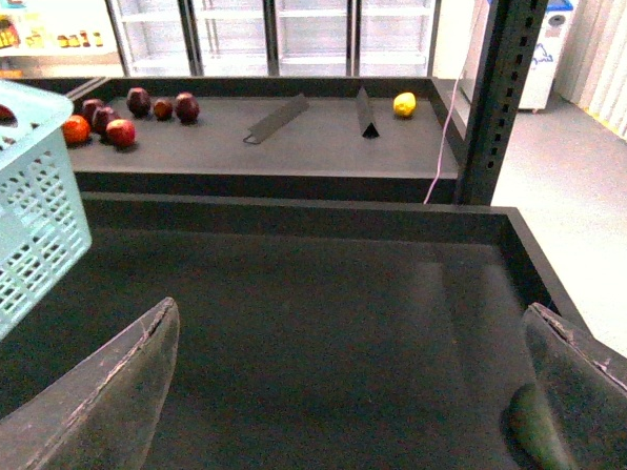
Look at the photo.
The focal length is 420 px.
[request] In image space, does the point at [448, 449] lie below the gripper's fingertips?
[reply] yes
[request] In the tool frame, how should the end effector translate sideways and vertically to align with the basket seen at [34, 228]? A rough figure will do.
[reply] 295 mm left; 147 mm down
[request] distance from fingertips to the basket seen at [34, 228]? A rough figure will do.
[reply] 436 mm
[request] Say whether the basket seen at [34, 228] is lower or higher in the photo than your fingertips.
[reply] higher
